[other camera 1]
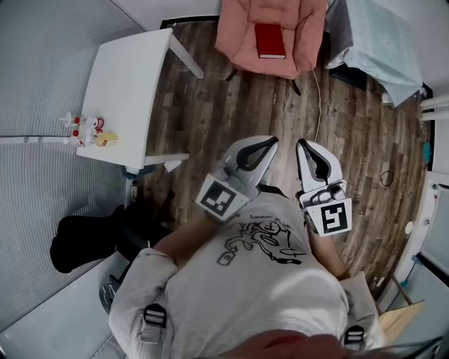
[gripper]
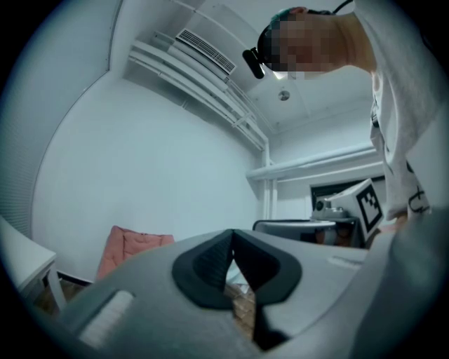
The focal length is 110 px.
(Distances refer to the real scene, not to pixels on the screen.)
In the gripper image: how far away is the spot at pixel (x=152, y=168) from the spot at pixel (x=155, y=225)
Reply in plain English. Approximately 649 millimeters.
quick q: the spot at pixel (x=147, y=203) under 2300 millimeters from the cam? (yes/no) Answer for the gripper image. Yes.
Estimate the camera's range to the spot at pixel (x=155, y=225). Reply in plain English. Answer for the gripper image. Maybe 980 millimeters.
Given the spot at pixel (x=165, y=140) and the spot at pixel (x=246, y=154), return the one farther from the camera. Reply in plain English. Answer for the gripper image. The spot at pixel (x=246, y=154), by depth.
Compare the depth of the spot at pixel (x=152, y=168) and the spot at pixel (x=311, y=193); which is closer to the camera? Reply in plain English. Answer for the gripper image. The spot at pixel (x=152, y=168) is nearer the lens.
